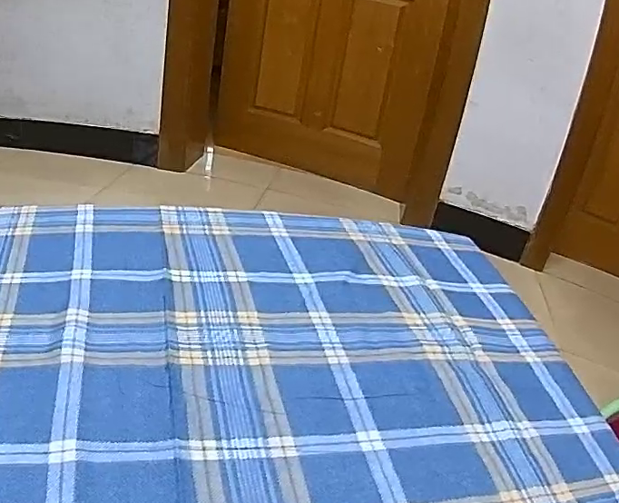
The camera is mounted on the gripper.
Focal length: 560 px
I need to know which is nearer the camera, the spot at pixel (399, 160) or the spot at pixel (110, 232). The spot at pixel (110, 232)
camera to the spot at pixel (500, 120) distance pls 1.74 m
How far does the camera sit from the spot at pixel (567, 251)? 2.12 m
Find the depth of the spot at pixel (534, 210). 1.86 m
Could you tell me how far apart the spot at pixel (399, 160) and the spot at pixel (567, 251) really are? 0.77 m
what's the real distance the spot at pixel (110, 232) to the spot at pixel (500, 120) 1.60 m
